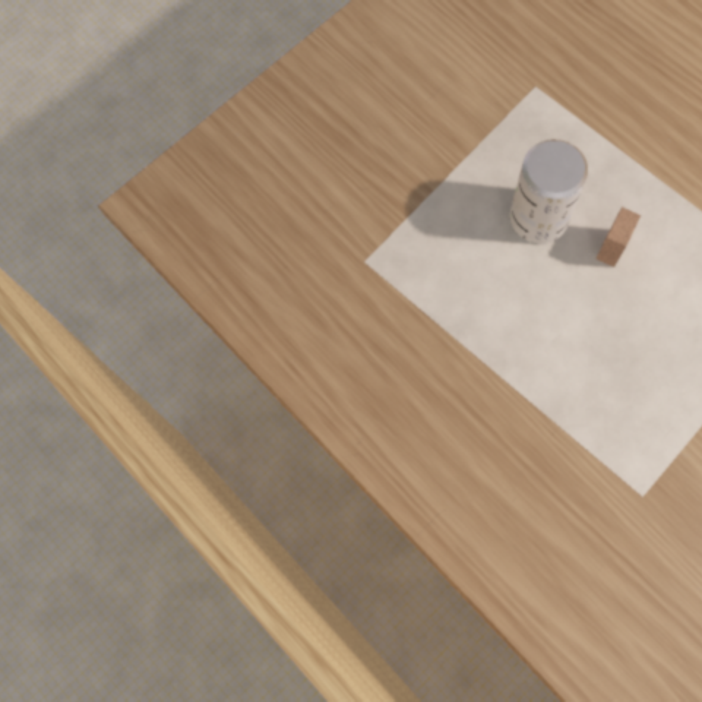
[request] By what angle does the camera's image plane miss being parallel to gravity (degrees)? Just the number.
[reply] 73
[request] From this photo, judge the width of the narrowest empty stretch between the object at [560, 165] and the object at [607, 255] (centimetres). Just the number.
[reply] 4.3
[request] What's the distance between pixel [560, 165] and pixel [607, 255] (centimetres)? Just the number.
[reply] 13.1
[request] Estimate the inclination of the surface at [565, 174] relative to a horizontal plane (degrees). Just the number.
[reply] 0
